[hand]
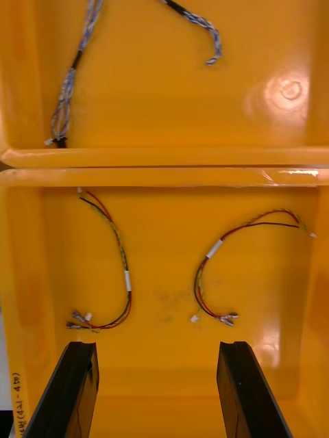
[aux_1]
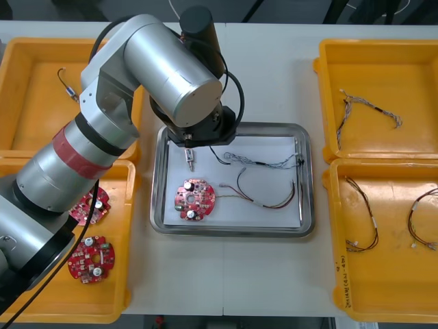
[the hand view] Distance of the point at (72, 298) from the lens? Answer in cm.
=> about 31.6 cm
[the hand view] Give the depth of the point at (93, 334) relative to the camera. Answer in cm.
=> about 32.4 cm
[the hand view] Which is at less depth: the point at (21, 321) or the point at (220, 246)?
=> the point at (21, 321)
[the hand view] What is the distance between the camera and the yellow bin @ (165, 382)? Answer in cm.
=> about 33.8 cm
